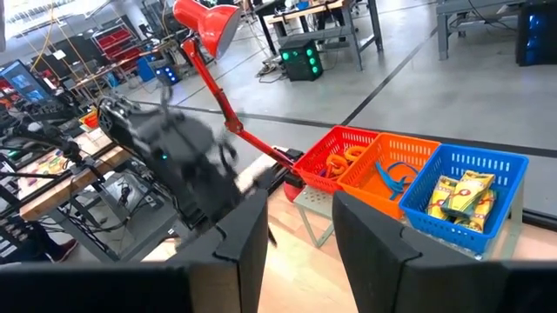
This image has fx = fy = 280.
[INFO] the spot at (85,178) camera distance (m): 1.6
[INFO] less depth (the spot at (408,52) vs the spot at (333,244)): spot at (333,244)
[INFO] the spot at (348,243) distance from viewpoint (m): 0.1
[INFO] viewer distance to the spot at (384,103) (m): 2.7
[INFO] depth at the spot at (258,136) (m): 3.2
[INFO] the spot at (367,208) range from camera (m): 0.1
